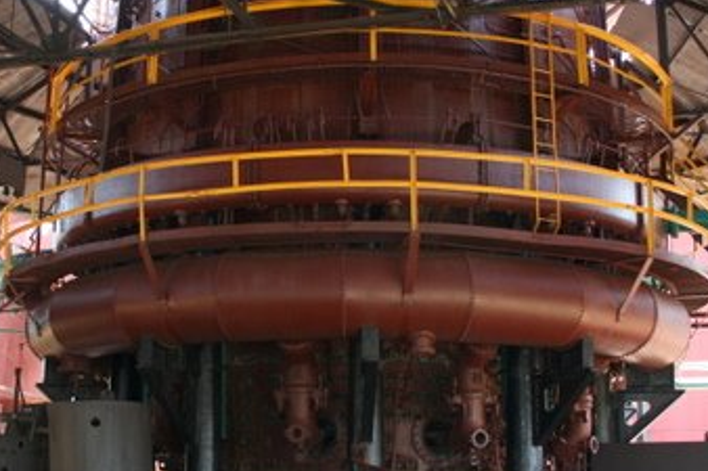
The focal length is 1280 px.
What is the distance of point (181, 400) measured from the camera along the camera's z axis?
16382 mm

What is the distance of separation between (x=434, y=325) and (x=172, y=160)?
358cm

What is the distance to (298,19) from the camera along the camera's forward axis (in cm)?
1661

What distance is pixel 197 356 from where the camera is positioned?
52.2 feet

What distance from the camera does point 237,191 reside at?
46.0 feet

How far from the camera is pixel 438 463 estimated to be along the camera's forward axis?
51.9ft

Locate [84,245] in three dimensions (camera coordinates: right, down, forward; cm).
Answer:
(-337, 13, 1588)

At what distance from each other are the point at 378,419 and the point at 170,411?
2598 mm

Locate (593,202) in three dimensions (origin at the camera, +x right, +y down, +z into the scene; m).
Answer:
(2.83, -0.40, 15.40)

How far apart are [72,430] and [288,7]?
226 inches

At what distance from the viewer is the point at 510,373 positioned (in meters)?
16.2

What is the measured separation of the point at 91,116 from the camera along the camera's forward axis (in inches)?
683

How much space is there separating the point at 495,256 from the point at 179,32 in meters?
5.28

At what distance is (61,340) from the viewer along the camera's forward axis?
16.5m

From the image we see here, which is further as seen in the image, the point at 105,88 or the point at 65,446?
the point at 105,88

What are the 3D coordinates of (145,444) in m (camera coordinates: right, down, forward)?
(-2.48, 2.48, 15.14)

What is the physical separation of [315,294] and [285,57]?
3144 mm

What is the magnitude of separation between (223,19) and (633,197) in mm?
5722

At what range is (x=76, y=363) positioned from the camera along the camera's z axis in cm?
1762
